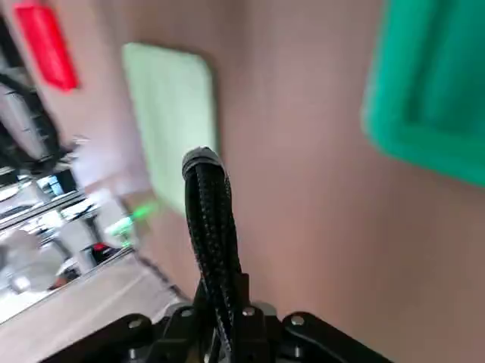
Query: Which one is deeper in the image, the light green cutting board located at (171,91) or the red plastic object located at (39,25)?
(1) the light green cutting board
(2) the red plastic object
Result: (2)
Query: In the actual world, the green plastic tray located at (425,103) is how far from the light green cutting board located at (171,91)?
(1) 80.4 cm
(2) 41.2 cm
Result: (2)
